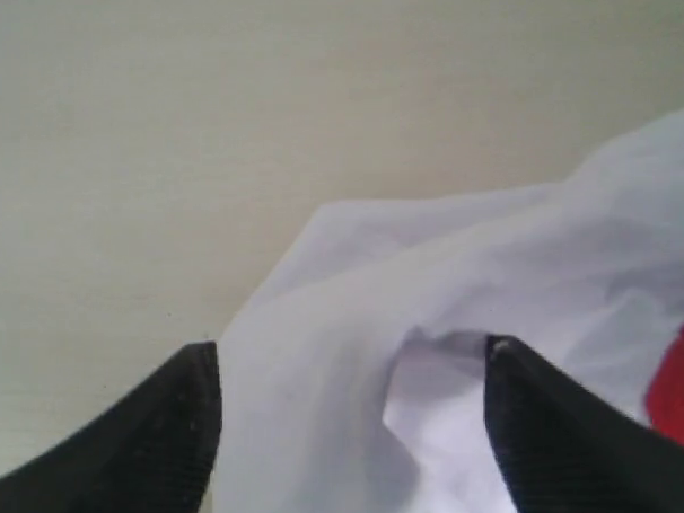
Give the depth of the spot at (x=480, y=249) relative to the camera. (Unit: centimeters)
18.5 centimeters from the camera.
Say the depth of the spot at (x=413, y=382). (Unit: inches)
Close to 7.3 inches.
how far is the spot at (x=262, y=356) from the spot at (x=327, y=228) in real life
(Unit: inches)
It's about 2.0 inches.
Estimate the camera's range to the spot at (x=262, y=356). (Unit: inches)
7.8 inches.
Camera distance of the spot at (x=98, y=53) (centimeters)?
It's about 23.5 centimeters away.
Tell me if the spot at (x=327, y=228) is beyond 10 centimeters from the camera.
Yep.
